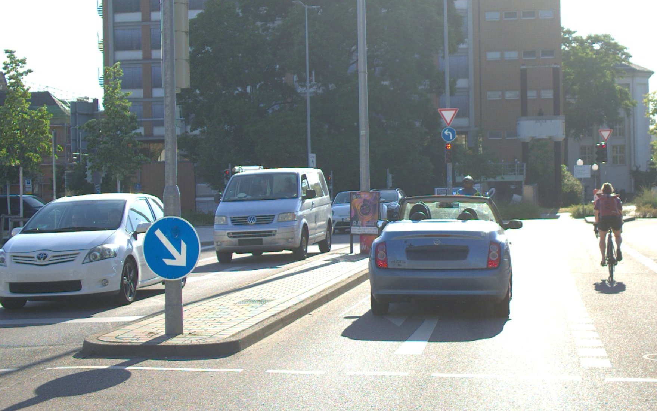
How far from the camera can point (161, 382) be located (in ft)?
33.2

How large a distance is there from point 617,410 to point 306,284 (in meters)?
9.64

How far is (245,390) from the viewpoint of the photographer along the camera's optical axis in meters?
9.67

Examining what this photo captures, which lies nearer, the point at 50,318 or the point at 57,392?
the point at 57,392

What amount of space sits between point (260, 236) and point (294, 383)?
16495 mm

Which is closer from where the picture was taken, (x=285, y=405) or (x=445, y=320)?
(x=285, y=405)

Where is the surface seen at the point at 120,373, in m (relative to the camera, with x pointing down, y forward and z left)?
(1.40, 10.72, 1.74)

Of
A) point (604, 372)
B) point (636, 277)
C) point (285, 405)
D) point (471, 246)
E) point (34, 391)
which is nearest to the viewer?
point (285, 405)

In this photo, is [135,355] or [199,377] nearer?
[199,377]

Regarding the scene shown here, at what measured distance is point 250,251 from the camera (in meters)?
26.9

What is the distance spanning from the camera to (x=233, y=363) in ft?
37.1

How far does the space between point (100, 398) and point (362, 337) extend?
4308mm

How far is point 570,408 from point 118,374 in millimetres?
3734

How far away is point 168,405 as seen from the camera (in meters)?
9.10

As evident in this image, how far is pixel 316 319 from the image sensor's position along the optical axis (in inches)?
576

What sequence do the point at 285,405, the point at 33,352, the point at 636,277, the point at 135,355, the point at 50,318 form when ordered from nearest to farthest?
the point at 285,405 → the point at 135,355 → the point at 33,352 → the point at 50,318 → the point at 636,277

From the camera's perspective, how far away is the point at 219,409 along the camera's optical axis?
29.3 feet

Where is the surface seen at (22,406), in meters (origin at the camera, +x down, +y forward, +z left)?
(1.41, 9.07, 2.17)

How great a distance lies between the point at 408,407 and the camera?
8959 mm

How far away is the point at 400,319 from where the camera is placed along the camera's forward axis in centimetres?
1483

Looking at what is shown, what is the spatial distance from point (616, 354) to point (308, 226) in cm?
1503

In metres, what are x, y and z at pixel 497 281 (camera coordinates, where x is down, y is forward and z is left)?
(0.82, 14.09, -1.86)

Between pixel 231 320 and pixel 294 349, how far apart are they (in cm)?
158
